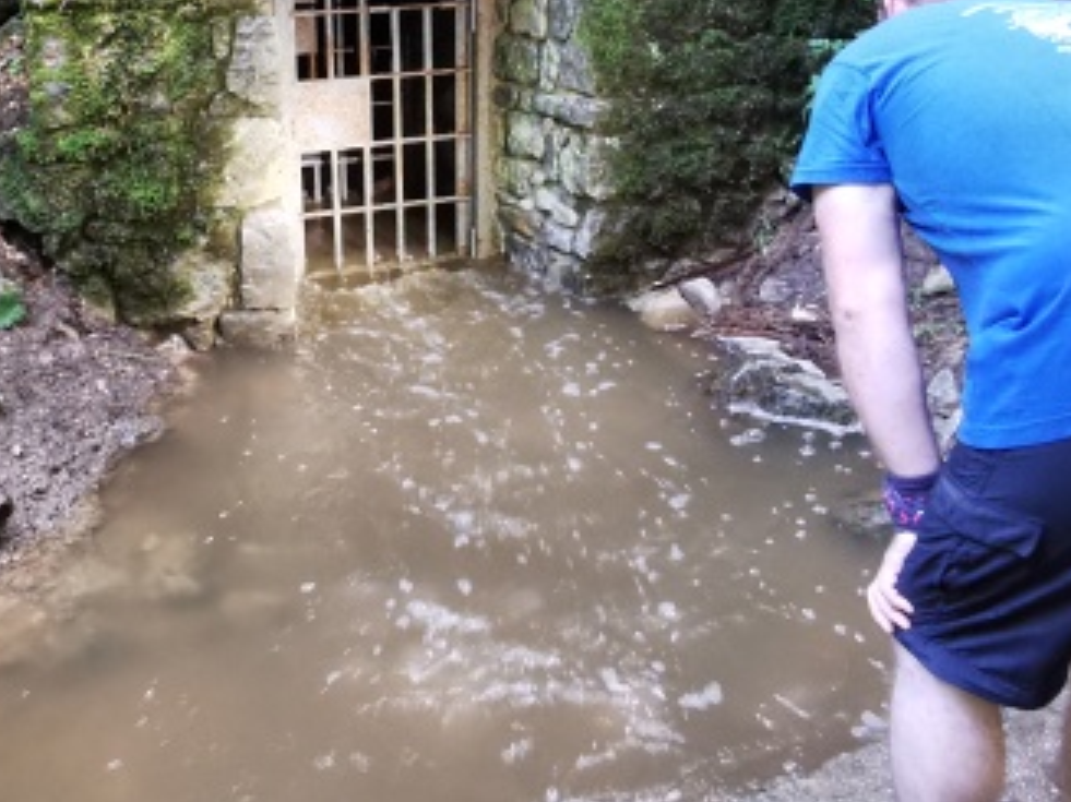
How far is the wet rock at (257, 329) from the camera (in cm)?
497.7
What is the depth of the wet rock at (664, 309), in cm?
522.3
